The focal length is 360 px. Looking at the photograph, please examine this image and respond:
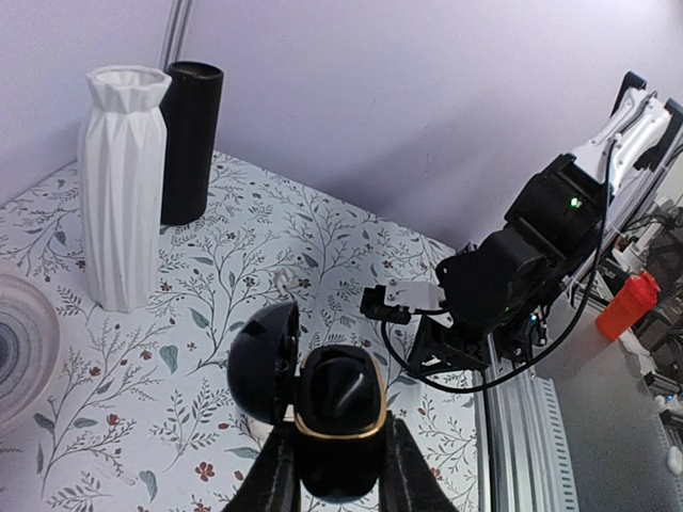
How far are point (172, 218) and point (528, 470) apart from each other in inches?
22.44

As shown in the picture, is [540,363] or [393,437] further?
[540,363]

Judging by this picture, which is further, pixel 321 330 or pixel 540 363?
pixel 540 363

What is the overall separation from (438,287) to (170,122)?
0.360 meters

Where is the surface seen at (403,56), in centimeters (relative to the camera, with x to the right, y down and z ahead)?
(11.6, -34.3, 57.1)

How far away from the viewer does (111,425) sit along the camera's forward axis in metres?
0.250

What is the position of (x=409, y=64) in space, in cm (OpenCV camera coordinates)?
(12.6, -32.9, 57.7)

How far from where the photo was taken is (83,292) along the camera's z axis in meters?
0.336

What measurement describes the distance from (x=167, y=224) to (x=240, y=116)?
0.325 m

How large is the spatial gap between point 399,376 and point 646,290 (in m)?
0.628

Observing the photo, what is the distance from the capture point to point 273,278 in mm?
468

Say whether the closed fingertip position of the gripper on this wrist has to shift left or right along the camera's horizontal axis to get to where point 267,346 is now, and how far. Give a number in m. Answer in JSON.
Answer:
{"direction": "left", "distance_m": 0.018}

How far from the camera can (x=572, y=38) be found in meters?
0.482

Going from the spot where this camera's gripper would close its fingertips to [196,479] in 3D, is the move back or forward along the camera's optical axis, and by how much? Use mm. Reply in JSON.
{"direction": "forward", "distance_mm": 153}

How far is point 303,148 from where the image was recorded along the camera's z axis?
70.1 centimetres

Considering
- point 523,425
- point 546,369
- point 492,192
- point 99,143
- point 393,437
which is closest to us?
point 393,437

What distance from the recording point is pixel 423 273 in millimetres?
602

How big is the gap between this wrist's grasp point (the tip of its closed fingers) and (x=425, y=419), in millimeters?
328

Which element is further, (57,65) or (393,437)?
(57,65)

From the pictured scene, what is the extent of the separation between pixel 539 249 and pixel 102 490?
41.7 centimetres

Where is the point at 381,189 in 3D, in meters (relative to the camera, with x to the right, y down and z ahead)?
(0.087, -0.124, 0.719)

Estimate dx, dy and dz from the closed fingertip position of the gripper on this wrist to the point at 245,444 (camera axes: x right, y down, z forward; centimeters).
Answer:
(-8.3, 12.2, 19.5)

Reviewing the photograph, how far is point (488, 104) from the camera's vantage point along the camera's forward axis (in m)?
0.586

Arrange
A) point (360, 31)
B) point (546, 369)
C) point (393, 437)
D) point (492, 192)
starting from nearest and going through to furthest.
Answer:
point (393, 437) < point (546, 369) < point (360, 31) < point (492, 192)

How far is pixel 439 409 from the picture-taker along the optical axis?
393mm

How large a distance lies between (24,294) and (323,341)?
13.70 inches

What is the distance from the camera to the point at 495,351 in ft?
1.658
